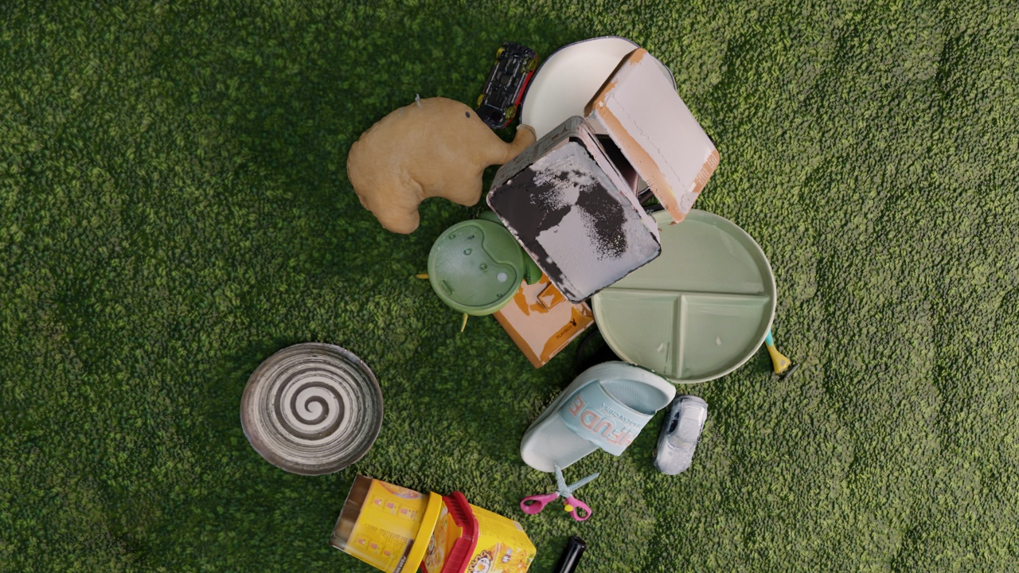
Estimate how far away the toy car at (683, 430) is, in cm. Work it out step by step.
Edge pixels: (693, 395), (666, 474)
Actual size across the view ~ 11.8 cm
Apparent size = sqrt((693 - 666)**2 + (474 - 395)**2) = 83 px
Focal length ~ 730 px
Depth = focal length * actual size / apparent size = 730 * 11.8 / 83 = 103.8 cm
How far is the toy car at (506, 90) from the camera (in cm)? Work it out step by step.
Edge pixels: (523, 45), (490, 127)
Actual size across the view ~ 10.9 cm
Apparent size = sqrt((523 - 490)**2 + (127 - 45)**2) = 88 px
Depth = focal length * actual size / apparent size = 730 * 10.9 / 88 = 90.4 cm
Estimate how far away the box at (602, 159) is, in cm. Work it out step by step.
Edge pixels: (526, 253), (688, 107)
Actual size across the view ~ 24.9 cm
Apparent size = sqrt((688 - 526)**2 + (253 - 107)**2) = 218 px
Depth = focal length * actual size / apparent size = 730 * 24.9 / 218 = 83.4 cm
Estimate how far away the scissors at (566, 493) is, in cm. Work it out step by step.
Edge pixels: (521, 500), (591, 513)
Actual size across the view ~ 9.7 cm
Apparent size = sqrt((591 - 521)**2 + (513 - 500)**2) = 71 px
Depth = focal length * actual size / apparent size = 730 * 9.7 / 71 = 99.7 cm
